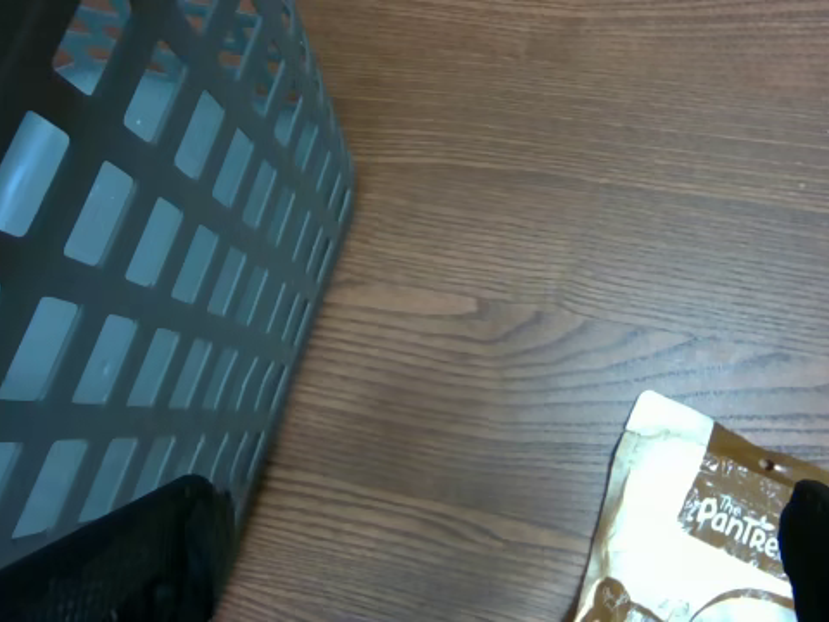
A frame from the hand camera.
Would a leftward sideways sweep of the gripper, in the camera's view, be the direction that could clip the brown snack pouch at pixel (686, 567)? No.
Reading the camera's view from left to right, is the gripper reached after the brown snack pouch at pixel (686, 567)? No.
